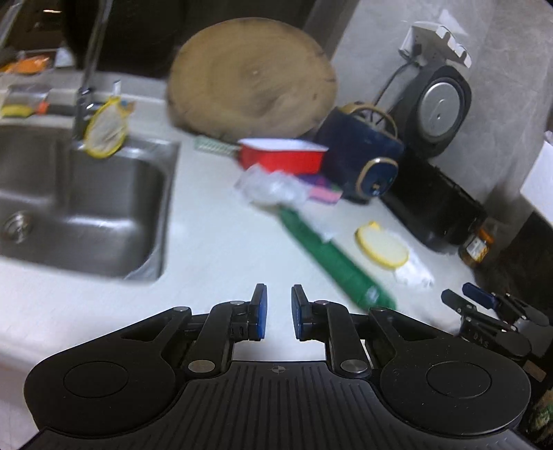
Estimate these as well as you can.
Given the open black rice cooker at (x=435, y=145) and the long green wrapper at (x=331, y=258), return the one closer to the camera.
the long green wrapper
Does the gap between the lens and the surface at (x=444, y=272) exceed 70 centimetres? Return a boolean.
false
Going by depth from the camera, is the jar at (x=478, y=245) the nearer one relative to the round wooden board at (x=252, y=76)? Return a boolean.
false
